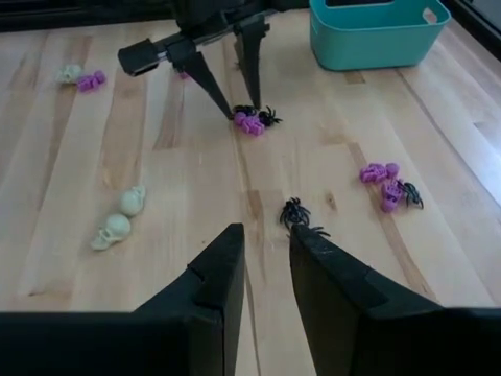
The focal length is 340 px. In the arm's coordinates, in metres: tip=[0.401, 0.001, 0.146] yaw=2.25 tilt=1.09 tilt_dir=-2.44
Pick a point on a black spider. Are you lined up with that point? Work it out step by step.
Black spider: pixel (268, 118)
Where the gripper would land if it went straight down: (269, 366)
Error right in the picture ≈ 0.012 m
Error up in the picture ≈ 0.237 m
Picture right, in the arm's axes = (cos(yaw), sin(yaw)) = (cos(2.25), sin(2.25)) = (-0.628, 0.778)
Picture up, in the arm's axes = (-sin(yaw), cos(yaw)) = (-0.778, -0.628)
Move = error right * picture right + error up * picture up = 0.012 * (-0.628, 0.778) + 0.237 * (-0.778, -0.628) = (-0.192, -0.139) m
New position = tip + move = (0.401, 0.001) + (-0.192, -0.139) = (0.209, -0.138) m
Length of the move = sqrt((-0.192)^2 + (-0.139)^2) = 0.237 m
Lined up (within 0.02 m)? 0.237 >= 0.02, so no
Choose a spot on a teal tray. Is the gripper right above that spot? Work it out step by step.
Teal tray: pixel (380, 36)
Where the gripper would land if it went straight down: (269, 366)
Error right in the picture ≈ 0.142 m
Error up in the picture ≈ 0.321 m
Picture right, in the arm's axes = (cos(yaw), sin(yaw)) = (cos(2.25), sin(2.25)) = (-0.628, 0.778)
Picture up, in the arm's axes = (-sin(yaw), cos(yaw)) = (-0.778, -0.628)
Move = error right * picture right + error up * picture up = 0.142 * (-0.628, 0.778) + 0.321 * (-0.778, -0.628) = (-0.339, -0.091) m
New position = tip + move = (0.401, 0.001) + (-0.339, -0.091) = (0.062, -0.090) m
Length of the move = sqrt((-0.339)^2 + (-0.091)^2) = 0.351 m
Lined up (within 0.02 m)? 0.351 >= 0.02, so no
